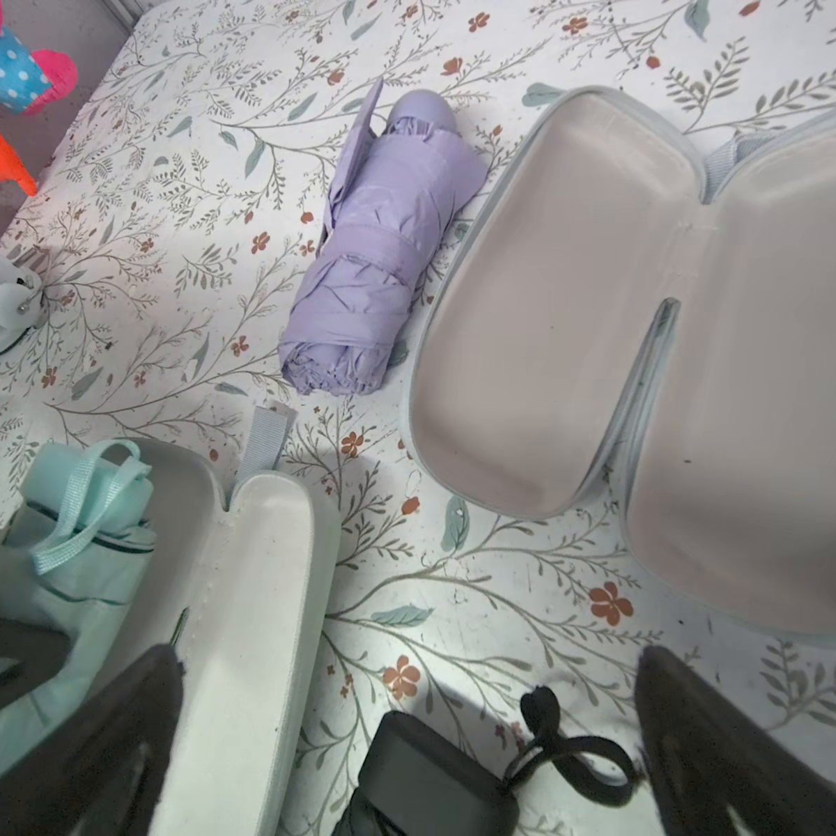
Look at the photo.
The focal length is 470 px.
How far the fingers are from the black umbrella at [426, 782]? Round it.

9 cm

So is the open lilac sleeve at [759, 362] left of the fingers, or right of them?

right

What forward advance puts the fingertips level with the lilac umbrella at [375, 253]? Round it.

18 cm

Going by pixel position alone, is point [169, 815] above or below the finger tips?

below

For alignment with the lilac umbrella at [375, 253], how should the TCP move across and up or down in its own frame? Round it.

left: 2 cm and up: 5 cm

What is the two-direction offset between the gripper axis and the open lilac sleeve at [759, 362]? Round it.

right: 14 cm and up: 2 cm

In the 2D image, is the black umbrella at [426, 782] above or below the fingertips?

below

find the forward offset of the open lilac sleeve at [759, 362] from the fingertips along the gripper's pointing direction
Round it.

11 cm

